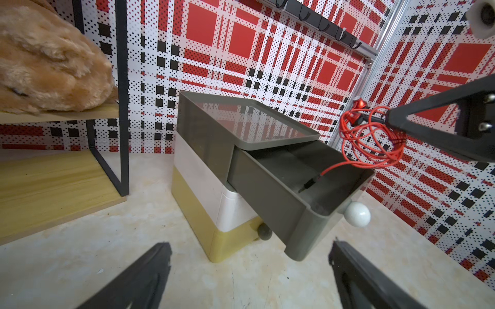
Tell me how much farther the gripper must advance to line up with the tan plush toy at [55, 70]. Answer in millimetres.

133

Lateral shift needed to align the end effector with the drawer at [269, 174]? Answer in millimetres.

right: 20

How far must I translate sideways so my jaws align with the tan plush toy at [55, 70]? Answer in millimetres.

left: 200

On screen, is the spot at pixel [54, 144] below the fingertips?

No

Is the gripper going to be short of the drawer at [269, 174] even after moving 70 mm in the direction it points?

Yes

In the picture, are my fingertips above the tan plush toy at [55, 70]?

No

